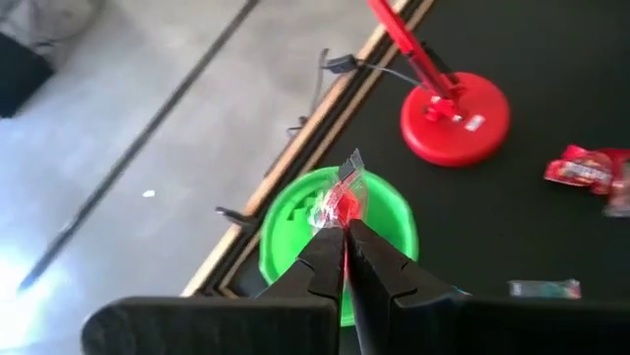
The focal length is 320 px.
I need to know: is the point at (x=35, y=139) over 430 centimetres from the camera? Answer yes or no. no
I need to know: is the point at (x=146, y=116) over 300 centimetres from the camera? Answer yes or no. no
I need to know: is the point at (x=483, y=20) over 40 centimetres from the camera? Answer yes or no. yes
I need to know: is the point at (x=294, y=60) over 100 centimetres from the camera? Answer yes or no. yes
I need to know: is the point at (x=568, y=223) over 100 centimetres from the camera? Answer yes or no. no
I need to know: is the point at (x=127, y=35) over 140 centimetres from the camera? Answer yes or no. yes
